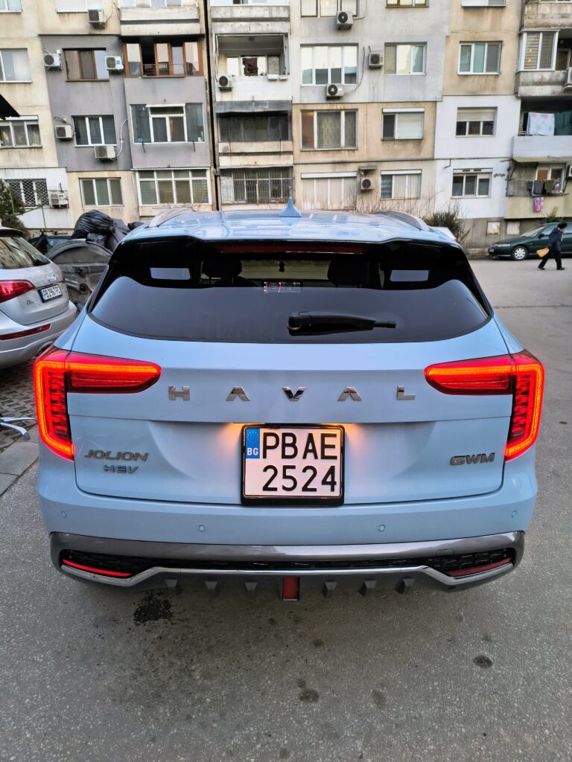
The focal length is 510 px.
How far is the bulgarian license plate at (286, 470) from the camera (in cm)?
146.0
